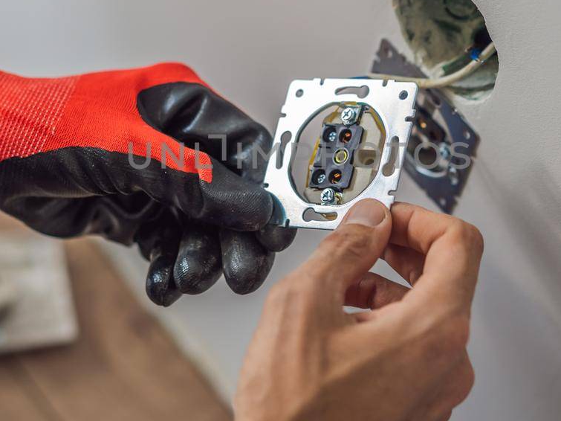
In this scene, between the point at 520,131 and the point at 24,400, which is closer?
the point at 520,131

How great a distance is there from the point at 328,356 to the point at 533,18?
0.22m

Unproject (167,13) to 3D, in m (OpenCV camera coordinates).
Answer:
(-0.11, -0.19, 0.88)

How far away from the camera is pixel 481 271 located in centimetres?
72

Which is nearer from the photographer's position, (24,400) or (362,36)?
(362,36)

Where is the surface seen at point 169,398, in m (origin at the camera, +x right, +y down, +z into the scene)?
(-0.15, 0.25, 1.27)

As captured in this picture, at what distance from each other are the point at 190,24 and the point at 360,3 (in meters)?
0.25

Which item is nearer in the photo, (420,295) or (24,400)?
(420,295)

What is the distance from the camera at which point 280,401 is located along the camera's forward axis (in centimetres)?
50

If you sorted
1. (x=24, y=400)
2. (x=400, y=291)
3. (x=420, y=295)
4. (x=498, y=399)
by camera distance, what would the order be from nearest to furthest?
(x=420, y=295) < (x=400, y=291) < (x=498, y=399) < (x=24, y=400)

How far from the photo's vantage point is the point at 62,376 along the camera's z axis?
1273 millimetres

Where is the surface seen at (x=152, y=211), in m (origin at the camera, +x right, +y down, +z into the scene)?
(-0.10, 0.00, 0.78)

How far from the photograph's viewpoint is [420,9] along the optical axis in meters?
0.65

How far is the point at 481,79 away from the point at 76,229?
1.27ft

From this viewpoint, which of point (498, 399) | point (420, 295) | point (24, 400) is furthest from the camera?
point (24, 400)

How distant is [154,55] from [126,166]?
0.98ft

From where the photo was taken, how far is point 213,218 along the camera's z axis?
647 mm

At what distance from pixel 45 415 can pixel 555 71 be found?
0.92m

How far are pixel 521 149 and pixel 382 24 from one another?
14cm

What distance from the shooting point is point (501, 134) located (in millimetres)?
613

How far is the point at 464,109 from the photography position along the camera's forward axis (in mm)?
638

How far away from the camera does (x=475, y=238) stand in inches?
22.4

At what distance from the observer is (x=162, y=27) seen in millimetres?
907
